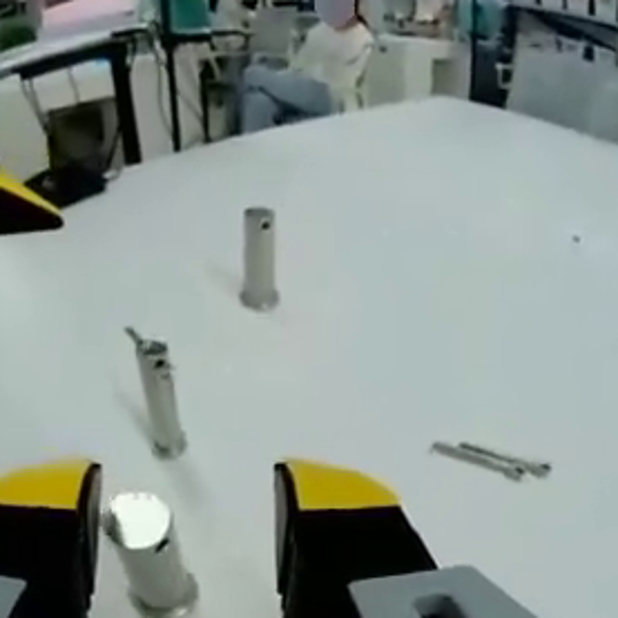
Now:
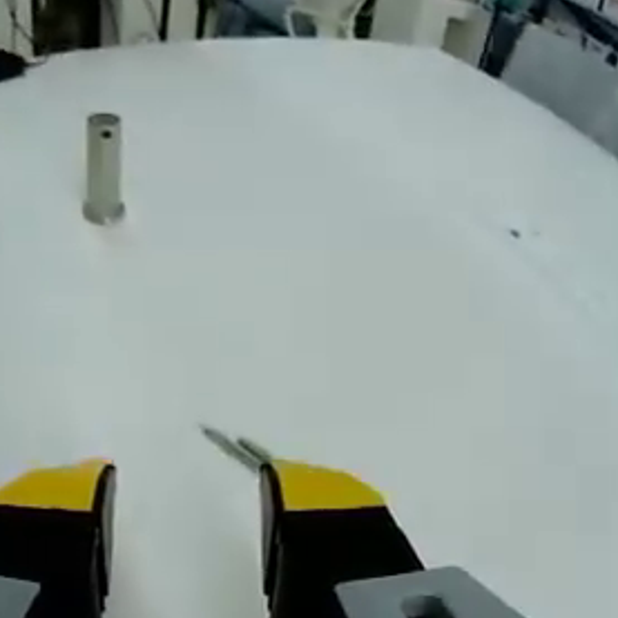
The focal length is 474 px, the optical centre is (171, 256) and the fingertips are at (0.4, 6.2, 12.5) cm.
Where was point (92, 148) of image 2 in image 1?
[251, 240]
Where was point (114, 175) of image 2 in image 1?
[270, 263]
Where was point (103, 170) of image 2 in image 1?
[261, 260]
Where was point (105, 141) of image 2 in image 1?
[265, 232]
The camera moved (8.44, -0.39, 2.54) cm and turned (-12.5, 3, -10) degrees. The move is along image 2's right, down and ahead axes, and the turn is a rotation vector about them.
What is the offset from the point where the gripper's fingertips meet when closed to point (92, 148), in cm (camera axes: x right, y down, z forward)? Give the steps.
In image 1: (251, 240)
Lens distortion: small
Without the rotation = (251, 240) rotated by (12.5, -3, 10) degrees = (238, 148)
Shift in x = 238 - 92 = 146 px
Pixels from centre = 238 - 171 = 67 px
Depth = (focal length * move right - pixels from centre * move ahead) / shift = (474 * 8.44 - 67 * 2.54) / 146 = (4000.56 - 170.18) / 146 = 3830.38 / 146 = 26.2 cm
Right of the camera ≈ -4.5 cm
Down from the camera ≈ -6.2 cm
Offset = (right, down, depth) - fingertips = (-4.5, -6.2, 26.2) - (0.4, 6.2, 12.5) = (-4.9, -12.4, 13.7) cm
Between the fingers? no
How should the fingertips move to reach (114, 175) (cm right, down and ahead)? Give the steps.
In image 1: (270, 263)
Lens distortion: small
Without the rotation = (270, 263) rotated by (12.5, -3, 10) degrees = (252, 174)
Shift in x = 252 - 114 = 138 px
Pixels from centre = 252 - 171 = 81 px
Depth = (focal length * move right - pixels from centre * move ahead) / shift = (474 * 8.44 - 81 * 2.54) / 138 = (4000.56 - 205.74) / 138 = 3794.82 / 138 = 27.5 cm
Right of the camera = (x - centre x) * depth / focal length = (114 - 171) * 27.5 / 474 = -3.3 cm
Down from the camera = (y - centre y) * depth / focal length = (175 - 256) * 27.5 / 474 = -4.7 cm
Offset = (right, down, depth) - fingertips = (-3.3, -4.7, 27.5) - (0.4, 6.2, 12.5) = (-3.7, -10.9, 15.0) cm
Between the fingers? no
